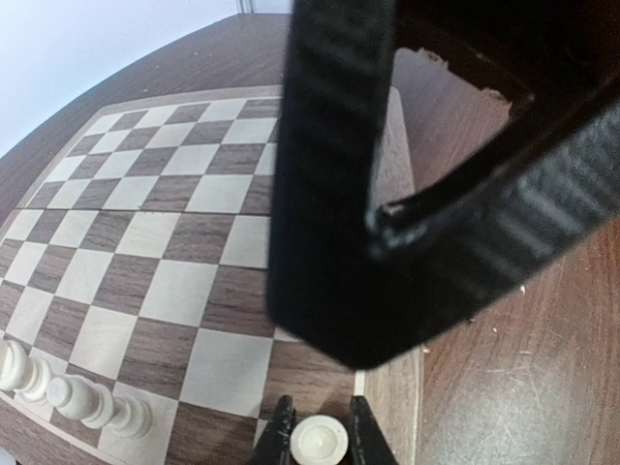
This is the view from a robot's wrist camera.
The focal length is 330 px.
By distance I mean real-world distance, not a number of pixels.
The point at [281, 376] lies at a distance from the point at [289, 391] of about 0.6 centimetres.
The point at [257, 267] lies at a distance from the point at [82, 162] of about 18.5 centimetres.
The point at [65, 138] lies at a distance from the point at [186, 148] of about 24.1 centimetres.
